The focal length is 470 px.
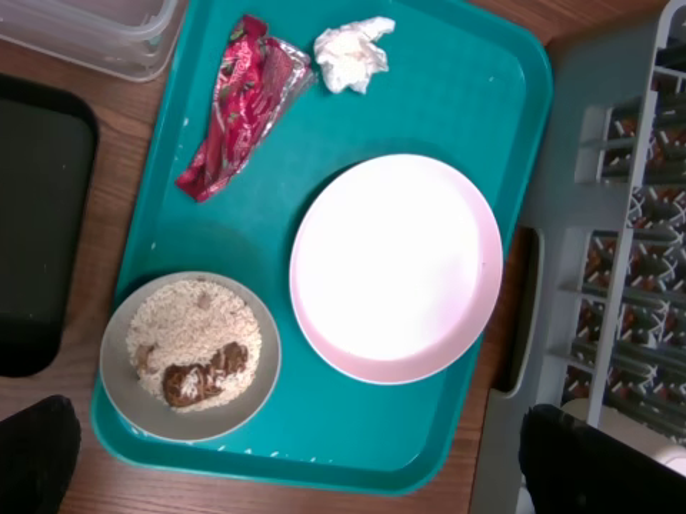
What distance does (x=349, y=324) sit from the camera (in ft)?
1.267

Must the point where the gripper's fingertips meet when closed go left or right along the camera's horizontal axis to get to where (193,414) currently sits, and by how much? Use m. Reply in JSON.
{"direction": "left", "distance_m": 0.101}

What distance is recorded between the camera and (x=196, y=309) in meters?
0.333

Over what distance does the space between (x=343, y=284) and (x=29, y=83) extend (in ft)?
0.872

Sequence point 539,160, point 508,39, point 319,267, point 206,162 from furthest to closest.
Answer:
1. point 539,160
2. point 508,39
3. point 319,267
4. point 206,162

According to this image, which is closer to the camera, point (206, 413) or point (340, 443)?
point (206, 413)

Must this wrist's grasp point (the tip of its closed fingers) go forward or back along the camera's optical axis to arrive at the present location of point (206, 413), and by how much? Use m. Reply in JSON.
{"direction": "forward", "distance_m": 0.239}

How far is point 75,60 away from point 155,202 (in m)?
0.107

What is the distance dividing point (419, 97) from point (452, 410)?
0.892 ft

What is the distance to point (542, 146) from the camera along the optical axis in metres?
0.430

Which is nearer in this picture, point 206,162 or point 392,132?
point 206,162

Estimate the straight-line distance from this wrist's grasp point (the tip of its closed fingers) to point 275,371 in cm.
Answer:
24.7

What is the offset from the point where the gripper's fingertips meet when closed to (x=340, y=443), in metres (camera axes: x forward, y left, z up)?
(0.307, -0.007, -0.127)

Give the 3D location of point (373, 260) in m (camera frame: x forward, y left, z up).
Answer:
(0.387, -0.024, -0.003)

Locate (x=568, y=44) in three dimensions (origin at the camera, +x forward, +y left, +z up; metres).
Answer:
(0.421, -0.195, 0.185)

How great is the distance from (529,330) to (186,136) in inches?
12.75

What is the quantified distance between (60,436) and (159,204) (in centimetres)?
26.7

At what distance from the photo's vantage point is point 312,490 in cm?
39.8

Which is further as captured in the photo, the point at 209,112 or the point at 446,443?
the point at 446,443

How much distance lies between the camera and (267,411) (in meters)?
0.377

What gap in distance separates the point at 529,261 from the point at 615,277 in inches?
3.72

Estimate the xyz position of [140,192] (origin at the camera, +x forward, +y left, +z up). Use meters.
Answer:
(0.314, 0.142, 0.046)

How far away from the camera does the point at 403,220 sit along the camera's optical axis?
0.391 meters

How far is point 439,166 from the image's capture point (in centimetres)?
38.2

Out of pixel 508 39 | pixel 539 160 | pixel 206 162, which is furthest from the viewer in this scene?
pixel 539 160

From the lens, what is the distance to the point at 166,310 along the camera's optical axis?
1.079ft

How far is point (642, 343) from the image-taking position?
0.479 m
